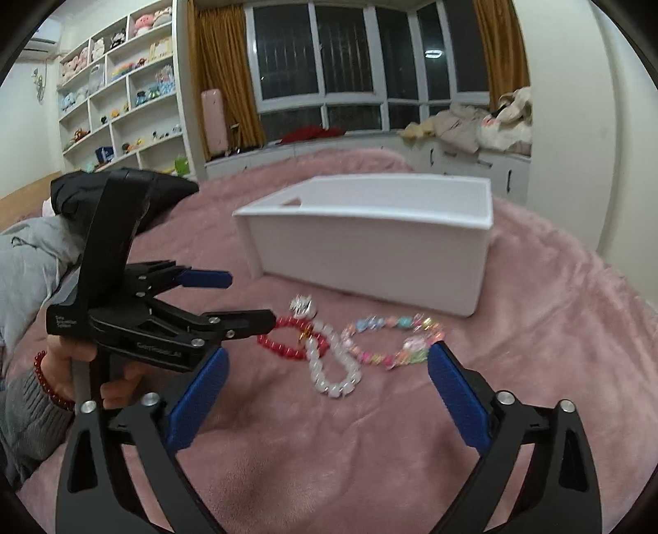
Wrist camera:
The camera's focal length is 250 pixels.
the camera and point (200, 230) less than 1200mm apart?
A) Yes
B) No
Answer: A) Yes
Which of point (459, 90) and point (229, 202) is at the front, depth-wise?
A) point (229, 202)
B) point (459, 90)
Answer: A) point (229, 202)
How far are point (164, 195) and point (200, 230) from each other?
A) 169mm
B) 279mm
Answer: B) 279mm
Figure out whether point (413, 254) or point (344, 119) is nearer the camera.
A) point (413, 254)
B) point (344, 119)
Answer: A) point (413, 254)
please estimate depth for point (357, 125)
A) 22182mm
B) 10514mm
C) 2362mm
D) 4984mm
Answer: C) 2362mm
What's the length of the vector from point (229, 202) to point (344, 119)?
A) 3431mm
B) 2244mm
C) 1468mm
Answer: B) 2244mm
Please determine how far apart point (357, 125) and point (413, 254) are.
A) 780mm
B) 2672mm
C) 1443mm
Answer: B) 2672mm
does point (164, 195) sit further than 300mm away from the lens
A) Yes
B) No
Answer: A) Yes
